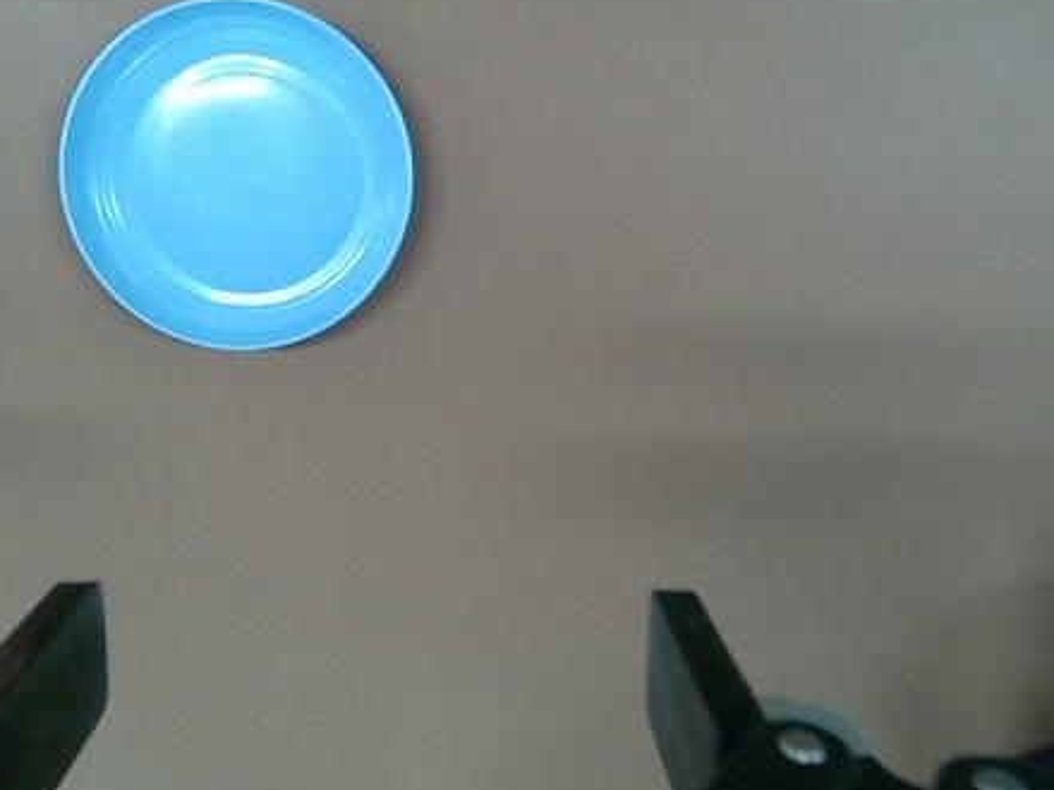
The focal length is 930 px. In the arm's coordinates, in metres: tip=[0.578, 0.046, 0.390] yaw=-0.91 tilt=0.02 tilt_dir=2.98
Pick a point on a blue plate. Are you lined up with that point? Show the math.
Blue plate: pixel (238, 171)
Where the gripper would land: (430, 290)
Error right in the image ≈ -0.112 m
Error up in the image ≈ 0.072 m
Image right, in the arm's axes = (cos(yaw), sin(yaw)) = (cos(-0.91), sin(-0.91)) = (0.614, -0.790)
Image up, in the arm's axes = (-sin(yaw), cos(yaw)) = (0.790, 0.614)
Move = error right × image right + error up × image up = -0.112 × (0.614, -0.790) + 0.072 × (0.790, 0.614) = (-0.012, 0.133) m
Goal = tip + move = (0.578, 0.046) + (-0.012, 0.133) = (0.566, 0.179) m
Distance to move = √((-0.012)² + 0.133²) = 0.134 m
Lined up (within 0.02 m)? 0.134 ≥ 0.02, so no
